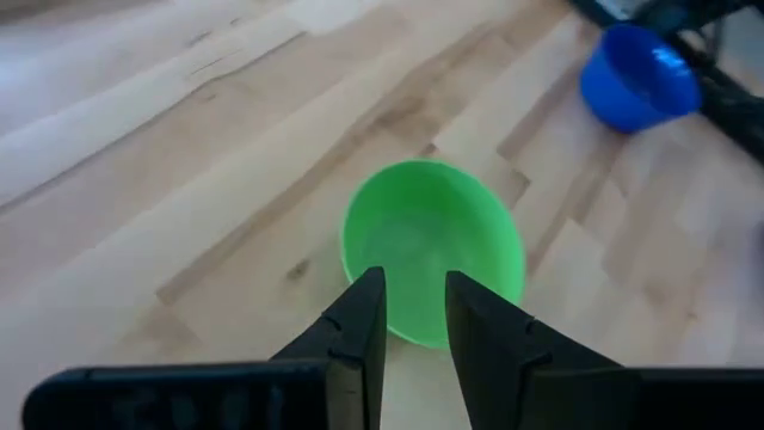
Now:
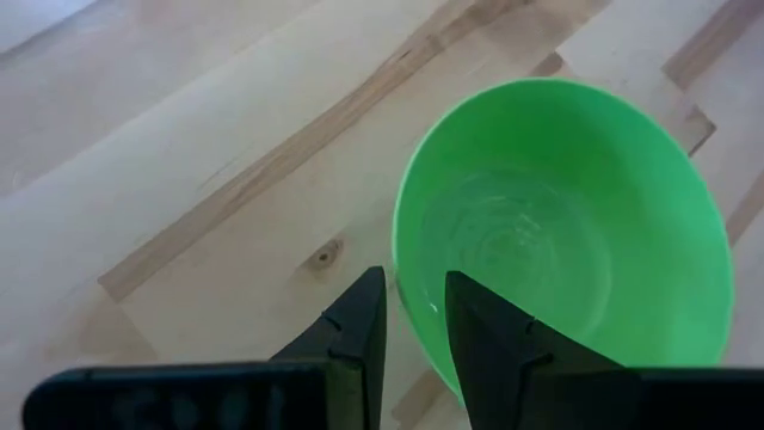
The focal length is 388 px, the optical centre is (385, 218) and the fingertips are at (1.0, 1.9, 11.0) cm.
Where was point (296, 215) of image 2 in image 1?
[279, 246]
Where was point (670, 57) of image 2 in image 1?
[500, 142]
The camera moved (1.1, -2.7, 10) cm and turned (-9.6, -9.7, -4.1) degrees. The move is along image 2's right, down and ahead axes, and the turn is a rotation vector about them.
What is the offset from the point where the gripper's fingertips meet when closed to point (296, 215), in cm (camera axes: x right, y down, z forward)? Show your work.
Match in image 1: (279, 246)
Lens distortion: small
Corrected for the turn = (279, 246) rotated by (9.6, 9.7, 4.1) degrees = (348, 176)
Shift in x = 348 - 296 = 52 px
Pixels from centre = 348 - 385 = -37 px
Depth = (focal length * move right - pixels from centre * move ahead) / shift = (388 * 1.1 - (-37) * 10) / 52 = (426.8 - (-370)) / 52 = 796.8 / 52 = 15.3 cm
Right of the camera = (x - centre x) * depth / focal length = (296 - 385) * 15.3 / 388 = -3.5 cm
Down from the camera = (y - centre y) * depth / focal length = (215 - 218) * 15.3 / 388 = -0.1 cm
Offset = (right, down, depth) - fingertips = (-3.5, -0.1, 15.3) - (1.0, 1.9, 11.0) = (-4.5, -2.0, 4.3) cm
If I closed now, would that point be between the fingertips? no
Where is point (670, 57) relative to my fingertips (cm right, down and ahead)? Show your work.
Match in image 1: (500, 142)
Lens distortion: small
Corrected for the turn = (500, 142) rotated by (9.6, 9.7, 4.1) degrees = (592, 75)
Shift in x = 592 - 670 = -78 px
Pixels from centre = 592 - 385 = 207 px
Depth = (focal length * move right - pixels from centre * move ahead) / shift = (388 * 1.1 - 207 * 10) / (-78) = (426.8 - 2070) / (-78) = -1643.2 / (-78) = 21.1 cm
Right of the camera ~ 15.7 cm
Down from the camera ~ -8.8 cm
Offset = (right, down, depth) - fingertips = (15.7, -8.8, 21.1) - (1.0, 1.9, 11.0) = (14.7, -10.7, 10.1) cm
If I closed now, would that point be between the fingertips? no
